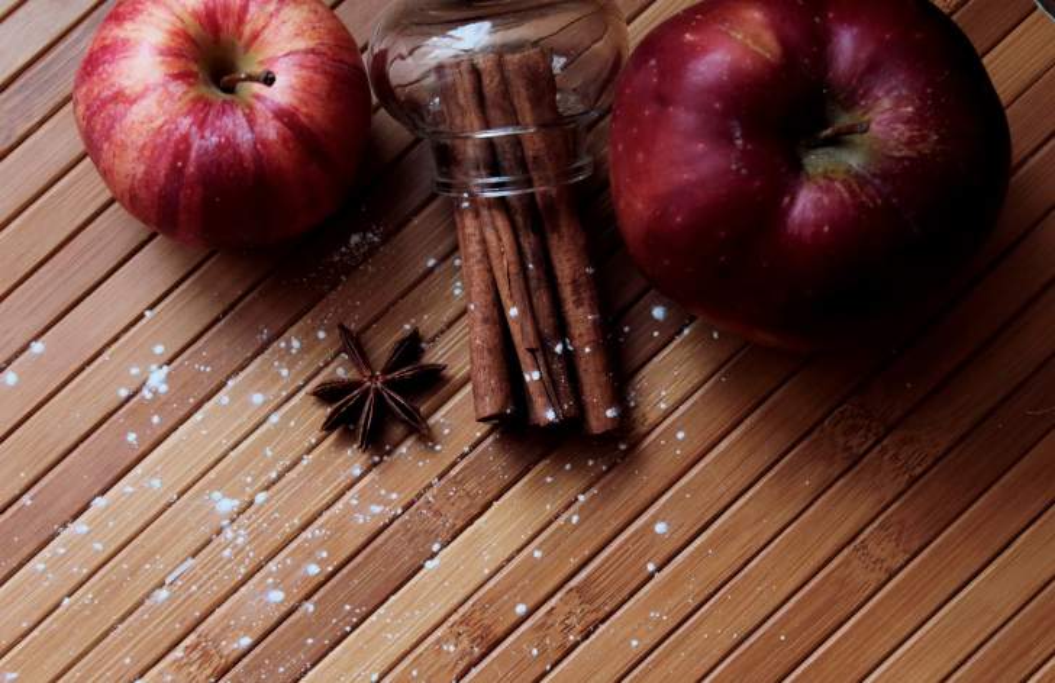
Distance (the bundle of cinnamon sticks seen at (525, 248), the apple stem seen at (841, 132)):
7.9 centimetres
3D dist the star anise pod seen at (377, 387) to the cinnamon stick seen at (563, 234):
5.4 centimetres
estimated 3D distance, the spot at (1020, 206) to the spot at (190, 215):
18.5 centimetres
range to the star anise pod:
38.0 centimetres
